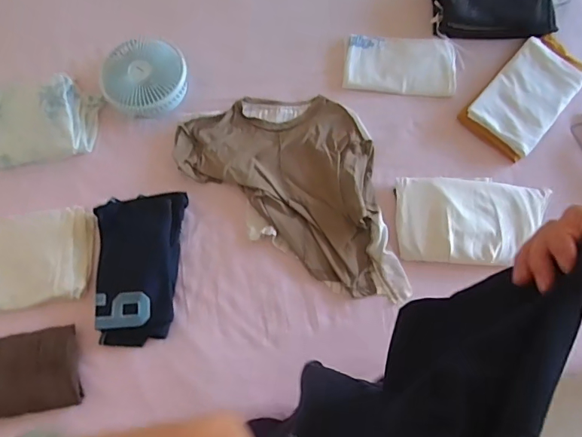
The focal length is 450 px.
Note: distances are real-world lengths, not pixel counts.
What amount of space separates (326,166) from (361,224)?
0.145 m

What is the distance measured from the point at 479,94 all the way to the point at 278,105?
17.28 inches

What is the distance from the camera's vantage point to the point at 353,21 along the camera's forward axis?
3.446 feet

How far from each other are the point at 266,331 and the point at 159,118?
0.513 meters

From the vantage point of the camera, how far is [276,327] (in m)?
0.863

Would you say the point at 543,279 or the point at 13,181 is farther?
the point at 13,181

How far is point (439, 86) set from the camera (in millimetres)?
969

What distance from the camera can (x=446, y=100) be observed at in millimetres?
964

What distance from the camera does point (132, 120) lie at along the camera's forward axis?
1012 millimetres

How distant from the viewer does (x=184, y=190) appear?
0.956 meters

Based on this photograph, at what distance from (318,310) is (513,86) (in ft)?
2.053

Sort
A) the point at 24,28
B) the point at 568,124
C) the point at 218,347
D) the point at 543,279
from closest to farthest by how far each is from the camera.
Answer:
1. the point at 543,279
2. the point at 218,347
3. the point at 568,124
4. the point at 24,28

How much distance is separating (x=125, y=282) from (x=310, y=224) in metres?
0.372

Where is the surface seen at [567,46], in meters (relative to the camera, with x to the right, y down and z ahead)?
(0.651, -0.405, 1.030)

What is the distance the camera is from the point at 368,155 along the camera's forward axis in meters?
0.955

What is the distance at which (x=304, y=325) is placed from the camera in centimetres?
86.0

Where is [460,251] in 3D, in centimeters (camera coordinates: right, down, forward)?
(32.6, 6.3, 85.2)

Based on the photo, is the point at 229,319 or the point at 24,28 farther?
the point at 24,28

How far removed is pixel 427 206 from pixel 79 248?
69.2cm

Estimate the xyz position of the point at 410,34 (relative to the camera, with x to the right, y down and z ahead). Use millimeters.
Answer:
(277, -425, 1032)

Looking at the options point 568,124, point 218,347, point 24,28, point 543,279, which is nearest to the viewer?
point 543,279

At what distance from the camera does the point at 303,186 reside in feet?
3.093

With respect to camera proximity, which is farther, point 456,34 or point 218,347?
point 456,34
